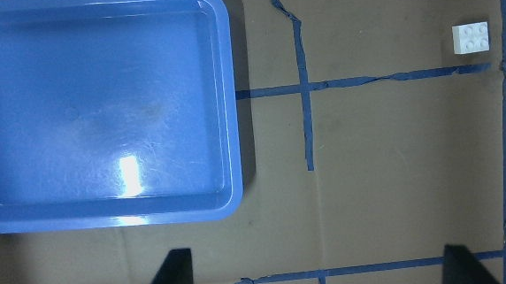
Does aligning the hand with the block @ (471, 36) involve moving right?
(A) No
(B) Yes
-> B
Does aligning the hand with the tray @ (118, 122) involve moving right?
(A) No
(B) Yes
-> A
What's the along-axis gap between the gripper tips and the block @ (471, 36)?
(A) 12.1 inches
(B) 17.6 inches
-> A
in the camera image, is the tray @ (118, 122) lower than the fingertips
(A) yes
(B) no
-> B
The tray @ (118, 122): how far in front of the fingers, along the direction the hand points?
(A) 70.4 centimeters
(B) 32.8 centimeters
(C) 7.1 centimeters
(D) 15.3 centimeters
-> B
